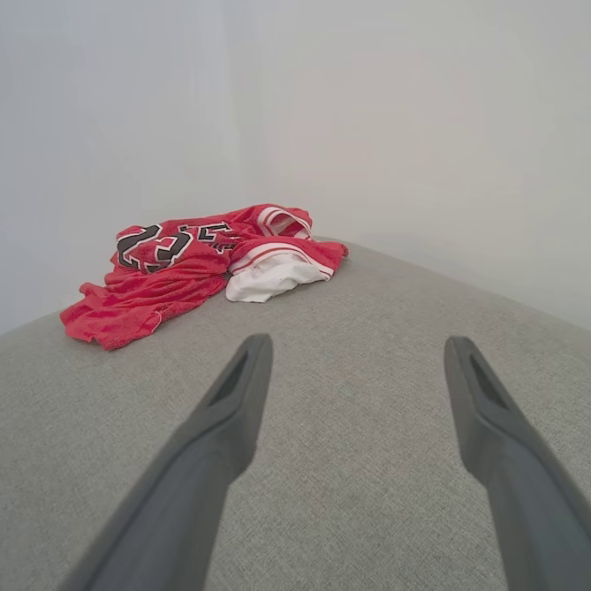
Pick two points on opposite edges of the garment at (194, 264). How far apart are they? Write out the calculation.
Actual size ~ 27.2 cm
Endpoints: (77, 302), (311, 227)
Size in the image = sqrt((311 - 77)**2 + (302 - 227)**2) = 246 px
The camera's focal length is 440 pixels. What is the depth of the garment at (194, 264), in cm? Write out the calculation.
Distance from the camera = focal length * actual size / size in the image = 440 * 27.2 / 246 = 48.7 cm
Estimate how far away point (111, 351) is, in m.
0.40
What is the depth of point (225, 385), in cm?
9.0
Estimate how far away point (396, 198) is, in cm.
70.2
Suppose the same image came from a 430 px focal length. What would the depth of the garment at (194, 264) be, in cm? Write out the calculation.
Distance from the camera = focal length * actual size / size in the image = 430 * 27.2 / 246 = 47.5 cm
